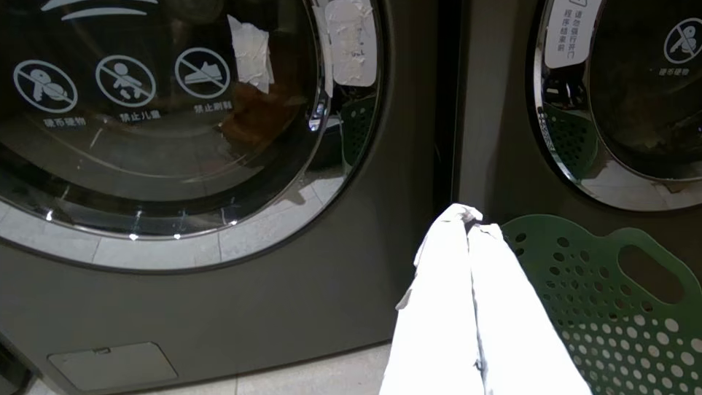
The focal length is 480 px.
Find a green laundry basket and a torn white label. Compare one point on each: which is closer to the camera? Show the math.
Green laundry basket: at (666, 371), depth ≈ 63.4 cm
Torn white label: at (355, 39), depth ≈ 49.6 cm
Depths: 49.6 < 63.4
Answer: torn white label
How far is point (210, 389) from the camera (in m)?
0.821
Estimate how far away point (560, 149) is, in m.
0.623
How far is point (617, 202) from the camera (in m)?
0.703
